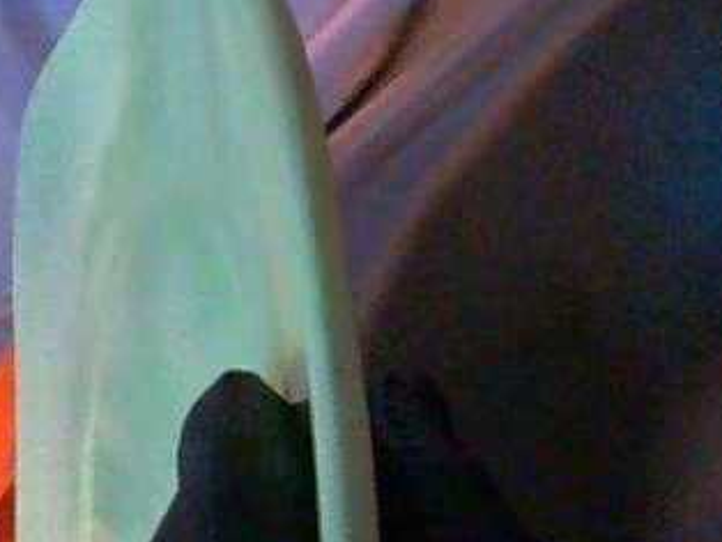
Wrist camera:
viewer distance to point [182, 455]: 74 mm
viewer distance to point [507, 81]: 328 mm
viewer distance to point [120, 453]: 169 mm
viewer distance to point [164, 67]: 151 mm
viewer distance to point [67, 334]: 199 mm
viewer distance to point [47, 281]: 210 mm
